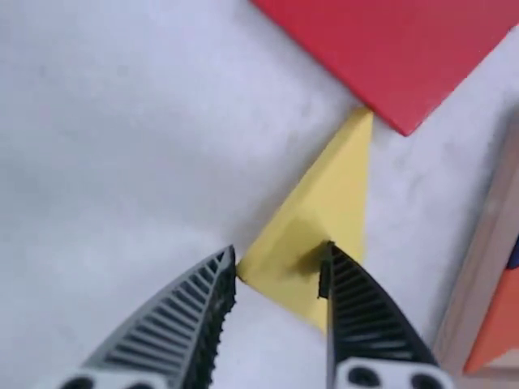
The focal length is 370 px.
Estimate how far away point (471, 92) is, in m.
0.124
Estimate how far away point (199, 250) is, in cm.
14.2
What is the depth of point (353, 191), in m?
0.125
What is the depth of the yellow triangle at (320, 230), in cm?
12.6
